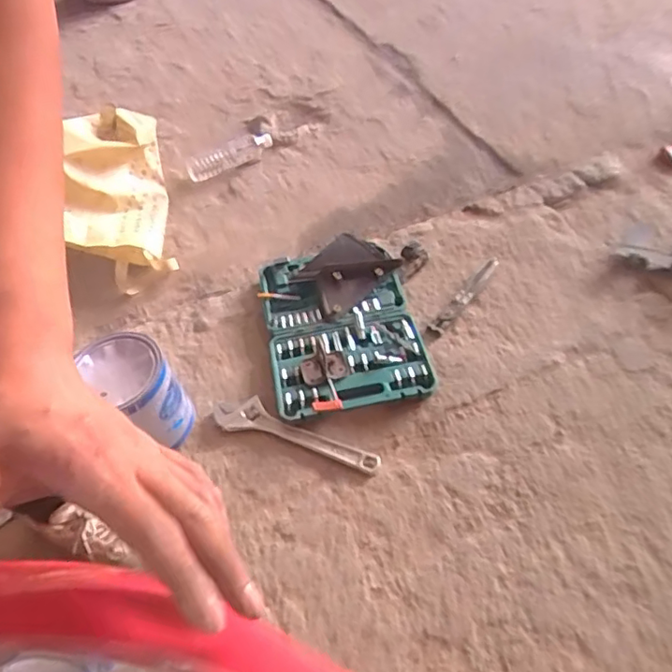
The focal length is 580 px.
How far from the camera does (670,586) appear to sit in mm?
794

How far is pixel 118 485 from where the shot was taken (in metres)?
0.248

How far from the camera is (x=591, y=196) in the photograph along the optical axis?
1335 mm

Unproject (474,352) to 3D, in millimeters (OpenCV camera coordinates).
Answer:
(257, 30, 1073)

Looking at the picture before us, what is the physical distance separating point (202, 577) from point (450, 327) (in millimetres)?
911

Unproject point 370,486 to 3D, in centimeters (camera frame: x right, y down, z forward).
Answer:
(5.4, 23.5, 90.7)

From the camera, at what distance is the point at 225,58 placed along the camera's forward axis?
1.900m

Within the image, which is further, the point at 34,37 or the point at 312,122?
the point at 312,122

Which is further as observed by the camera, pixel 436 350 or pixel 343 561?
pixel 436 350

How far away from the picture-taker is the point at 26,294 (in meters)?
0.288

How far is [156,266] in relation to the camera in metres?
1.264

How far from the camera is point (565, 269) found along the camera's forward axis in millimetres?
1219

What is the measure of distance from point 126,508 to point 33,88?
22.4 centimetres

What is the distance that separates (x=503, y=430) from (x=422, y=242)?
47.8 centimetres

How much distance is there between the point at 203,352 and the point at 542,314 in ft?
2.168

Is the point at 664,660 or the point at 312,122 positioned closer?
the point at 664,660

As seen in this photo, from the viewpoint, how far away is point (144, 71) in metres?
1.901

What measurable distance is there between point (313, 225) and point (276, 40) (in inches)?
39.89

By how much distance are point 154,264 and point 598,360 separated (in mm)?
925

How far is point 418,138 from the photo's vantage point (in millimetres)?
1577

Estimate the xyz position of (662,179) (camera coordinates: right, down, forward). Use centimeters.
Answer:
(78.9, -37.9, 140.1)

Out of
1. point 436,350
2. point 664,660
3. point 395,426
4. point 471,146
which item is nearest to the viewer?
point 664,660

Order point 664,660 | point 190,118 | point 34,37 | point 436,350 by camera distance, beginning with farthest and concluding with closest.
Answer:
point 190,118
point 436,350
point 664,660
point 34,37
